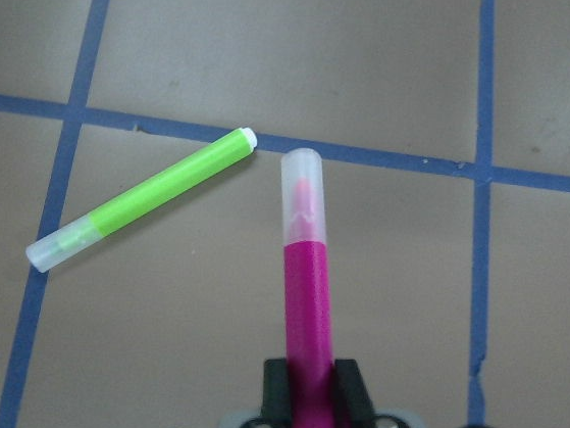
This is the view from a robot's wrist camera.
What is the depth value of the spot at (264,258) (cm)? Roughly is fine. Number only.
26
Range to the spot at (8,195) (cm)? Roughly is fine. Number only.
25
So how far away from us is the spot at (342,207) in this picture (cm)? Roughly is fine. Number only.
27
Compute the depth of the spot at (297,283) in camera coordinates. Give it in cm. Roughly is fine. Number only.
16
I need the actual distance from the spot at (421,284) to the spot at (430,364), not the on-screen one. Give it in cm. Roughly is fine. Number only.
4
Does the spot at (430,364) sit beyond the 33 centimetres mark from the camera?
no
